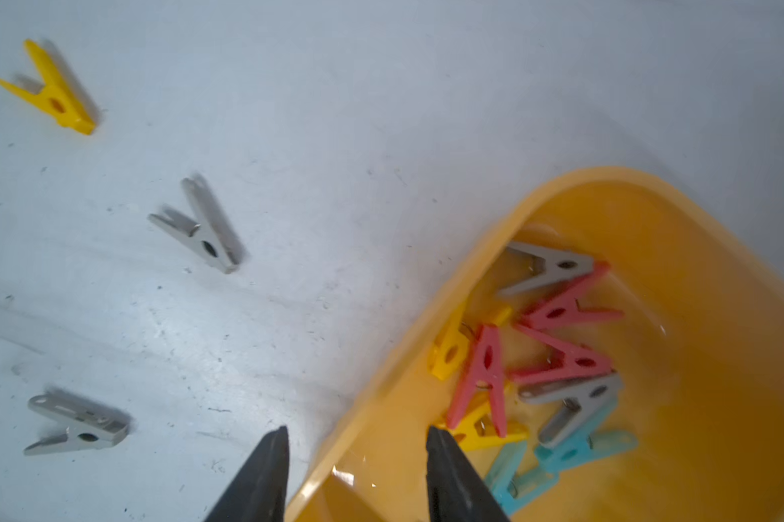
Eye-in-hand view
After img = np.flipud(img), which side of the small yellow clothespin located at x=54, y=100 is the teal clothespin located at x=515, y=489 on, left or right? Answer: right
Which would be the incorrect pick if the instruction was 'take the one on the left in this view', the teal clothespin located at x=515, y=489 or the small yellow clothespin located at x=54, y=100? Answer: the teal clothespin
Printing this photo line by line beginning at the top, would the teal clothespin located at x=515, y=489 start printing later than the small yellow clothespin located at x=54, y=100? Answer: yes
